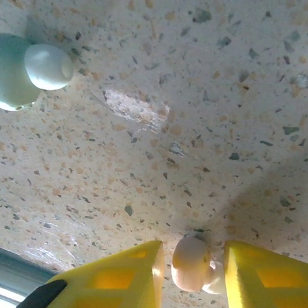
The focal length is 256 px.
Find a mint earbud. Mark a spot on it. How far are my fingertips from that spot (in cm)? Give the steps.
Where the fingertips would meet: at (193, 253), depth ≈ 9.3 cm
Mint earbud: at (9, 71), depth ≈ 6.9 cm
Forward = object depth - fingertip depth = 6.9 - 9.3 = -2.4 cm
Right of the fingertips ≈ -5.0 cm
Down from the fingertips ≈ -5.8 cm
Distance = sqrt(forward^2 + right^2 + down^2) = sqrt((-2.4)^2 + (-5.0)^2 + (-5.8)^2) = 8.0 cm
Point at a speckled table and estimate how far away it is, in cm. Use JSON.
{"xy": [195, 117], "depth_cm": 7.5}
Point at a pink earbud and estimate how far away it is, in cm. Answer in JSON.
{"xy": [190, 264], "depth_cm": 9.0}
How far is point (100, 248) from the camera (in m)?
0.118
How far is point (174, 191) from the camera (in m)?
0.091
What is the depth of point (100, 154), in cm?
9.0
